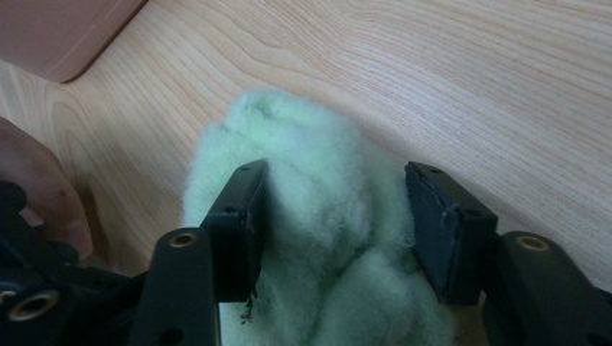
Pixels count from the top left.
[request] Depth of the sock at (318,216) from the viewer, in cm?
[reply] 8.5
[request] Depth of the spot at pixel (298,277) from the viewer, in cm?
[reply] 8.4
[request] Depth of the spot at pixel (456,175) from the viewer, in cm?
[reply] 10.8
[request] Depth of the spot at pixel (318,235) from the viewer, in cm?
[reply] 8.4
